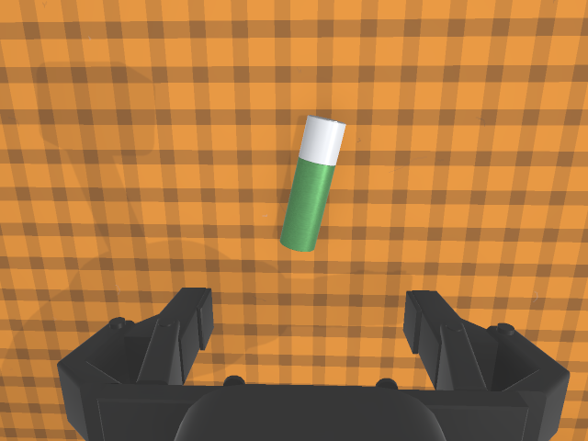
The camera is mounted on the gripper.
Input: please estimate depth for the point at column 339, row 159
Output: 0.159 metres
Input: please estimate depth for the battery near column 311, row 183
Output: 0.148 metres
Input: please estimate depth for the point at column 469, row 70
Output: 0.148 metres
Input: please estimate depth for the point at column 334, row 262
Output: 0.172 metres
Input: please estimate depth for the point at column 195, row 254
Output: 0.173 metres
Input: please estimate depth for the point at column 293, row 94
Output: 0.153 metres
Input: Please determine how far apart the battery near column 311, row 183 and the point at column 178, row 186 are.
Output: 0.056 metres
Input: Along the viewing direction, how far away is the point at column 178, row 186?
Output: 0.165 metres
